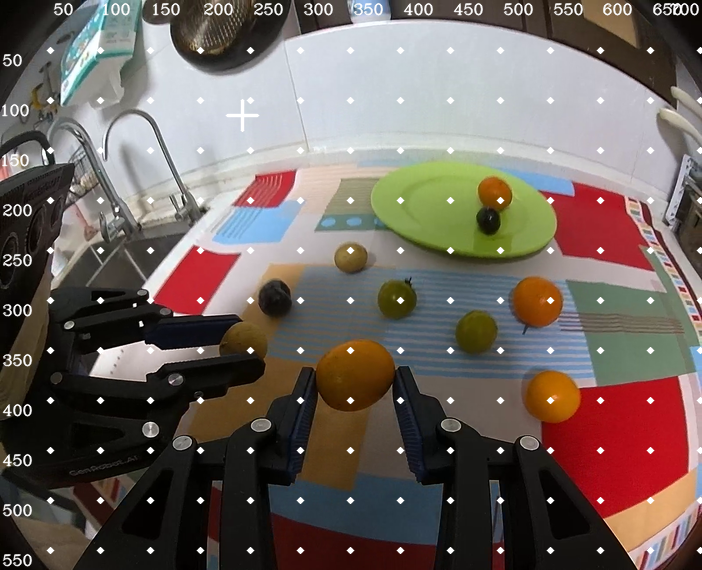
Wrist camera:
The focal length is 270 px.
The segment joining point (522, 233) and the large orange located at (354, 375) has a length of 9.2 inches.
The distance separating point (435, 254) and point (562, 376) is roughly 6.3 inches.
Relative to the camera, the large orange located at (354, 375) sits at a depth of 4.0 inches.
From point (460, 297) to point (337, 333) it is 4.0 inches.
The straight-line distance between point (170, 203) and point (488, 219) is 25.4 inches.
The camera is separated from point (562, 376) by 4.7 inches.
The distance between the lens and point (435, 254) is 9.6 inches.
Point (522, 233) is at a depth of 9.1 inches.
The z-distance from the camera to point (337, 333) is 7.9 inches.
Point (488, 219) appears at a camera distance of 9.2 inches.
